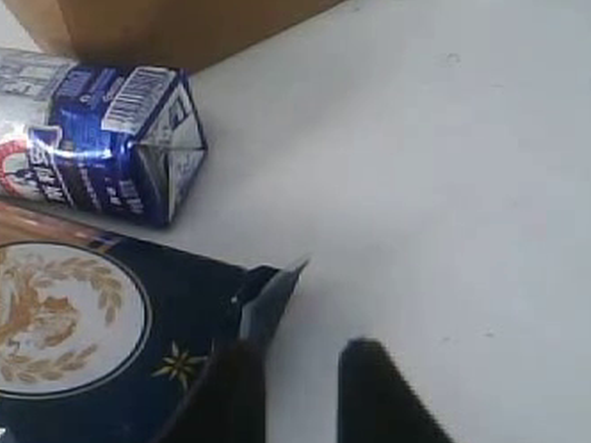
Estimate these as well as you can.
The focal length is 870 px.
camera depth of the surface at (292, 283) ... 278 mm
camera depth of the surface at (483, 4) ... 393 mm
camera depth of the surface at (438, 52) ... 372 mm
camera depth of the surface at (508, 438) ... 248 mm
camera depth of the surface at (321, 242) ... 307 mm
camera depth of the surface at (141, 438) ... 234 mm
